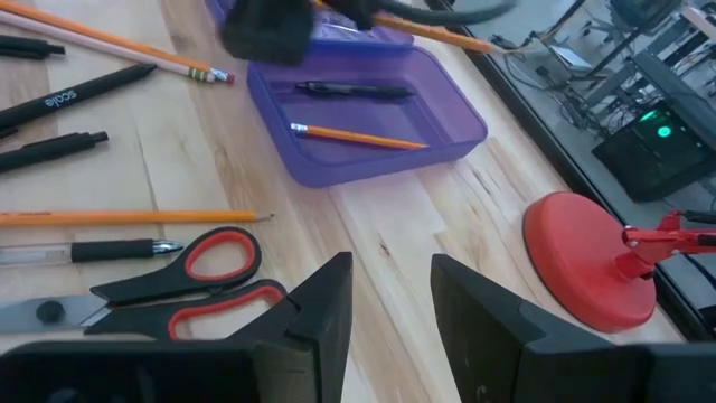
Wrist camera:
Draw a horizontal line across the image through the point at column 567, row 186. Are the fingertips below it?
Yep
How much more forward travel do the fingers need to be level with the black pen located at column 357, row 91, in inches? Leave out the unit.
11.5
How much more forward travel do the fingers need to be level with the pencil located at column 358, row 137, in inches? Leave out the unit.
9.3
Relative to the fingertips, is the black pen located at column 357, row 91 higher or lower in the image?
Higher
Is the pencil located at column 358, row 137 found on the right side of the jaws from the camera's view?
Nope
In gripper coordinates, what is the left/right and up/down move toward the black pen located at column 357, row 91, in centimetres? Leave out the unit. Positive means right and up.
-1.5, 3.4
